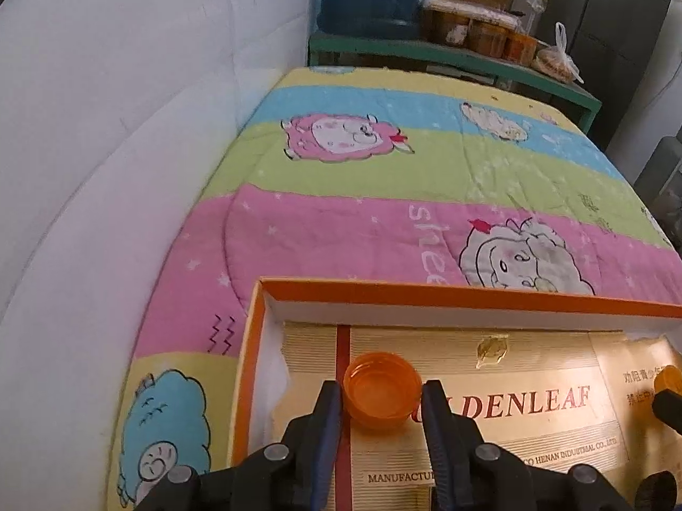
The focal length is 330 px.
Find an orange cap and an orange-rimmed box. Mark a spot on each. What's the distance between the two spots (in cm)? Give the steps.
Orange cap: at (382, 389), depth ≈ 12.8 cm
Orange-rimmed box: at (282, 302), depth ≈ 13.8 cm
Offset in the image plane ≈ 5.6 cm
Depth offset = 13.8 − 12.8 = 1.0 cm
Total distance = √(offset in the image plane² + depth offset²) = √(5.6² + 1.0²) = 5.7 cm
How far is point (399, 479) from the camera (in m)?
0.115
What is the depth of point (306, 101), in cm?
32.1
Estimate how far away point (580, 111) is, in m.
0.722
